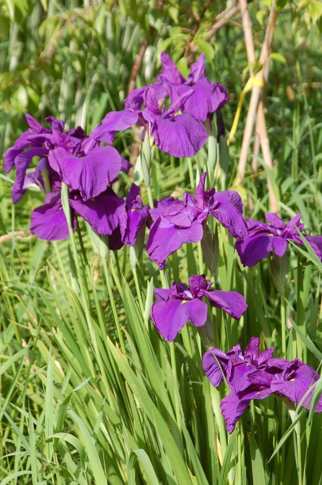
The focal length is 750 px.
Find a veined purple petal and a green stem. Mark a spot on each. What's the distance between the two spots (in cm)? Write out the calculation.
Veined purple petal: pixel (87, 169), depth ≈ 87.3 cm
Green stem: pixel (113, 304), depth ≈ 95.9 cm
Difference across the image ≈ 16.6 cm
Depth difference = 95.9 − 87.3 = 8.6 cm
Total distance = √(difference across the image² + depth difference²) = √(16.6² + 8.6²) = 18.7 cm
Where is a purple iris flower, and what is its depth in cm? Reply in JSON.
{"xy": [158, 125], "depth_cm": 88.5}
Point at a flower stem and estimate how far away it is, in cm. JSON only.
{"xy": [137, 289], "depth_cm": 97.6}
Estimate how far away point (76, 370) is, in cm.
99.7
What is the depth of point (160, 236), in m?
0.874
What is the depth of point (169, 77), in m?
1.014
